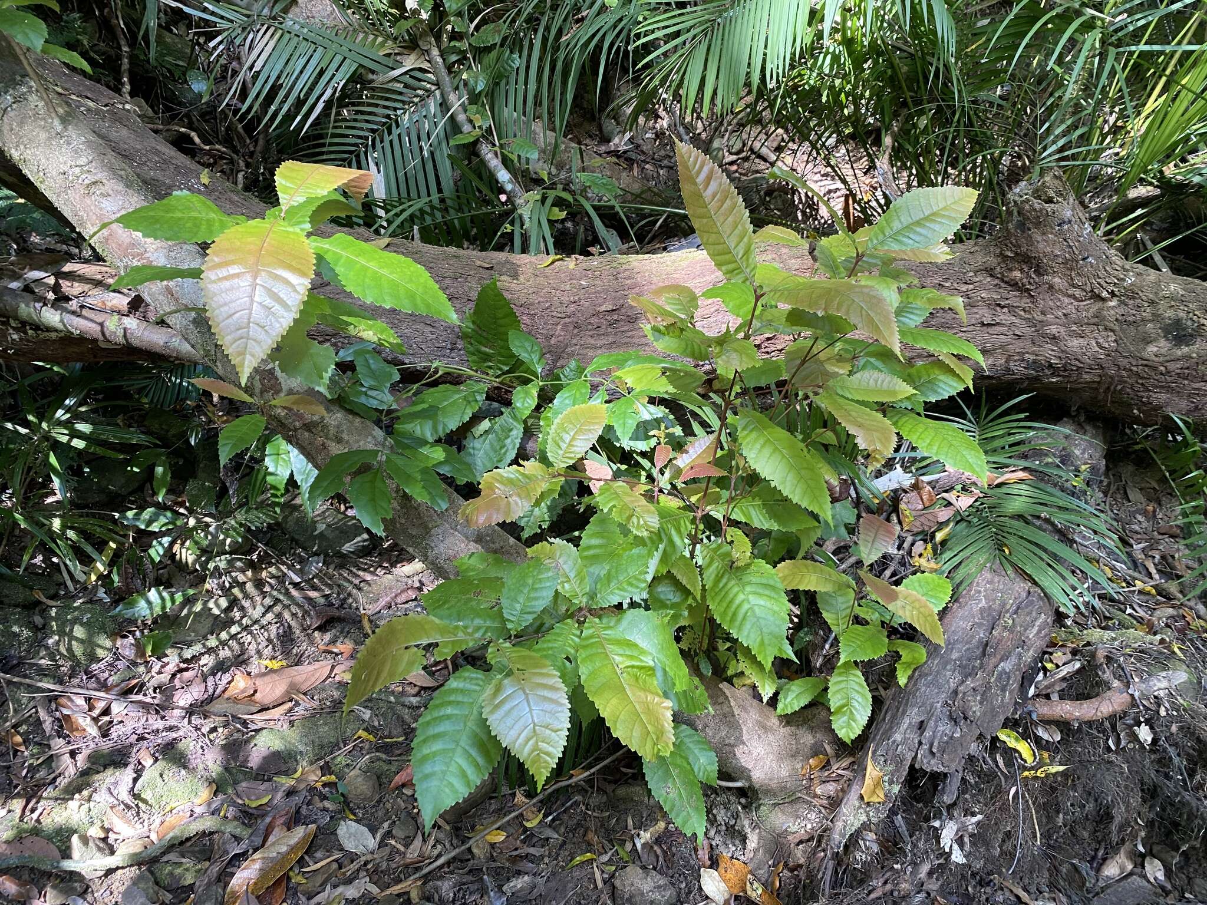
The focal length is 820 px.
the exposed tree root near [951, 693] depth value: 1008 millimeters
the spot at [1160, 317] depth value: 1236 millimeters
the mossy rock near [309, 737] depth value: 1193 millimeters
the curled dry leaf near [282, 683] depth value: 1282 millimeters
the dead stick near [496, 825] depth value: 1043 millimeters
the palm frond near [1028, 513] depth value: 1164 millimeters
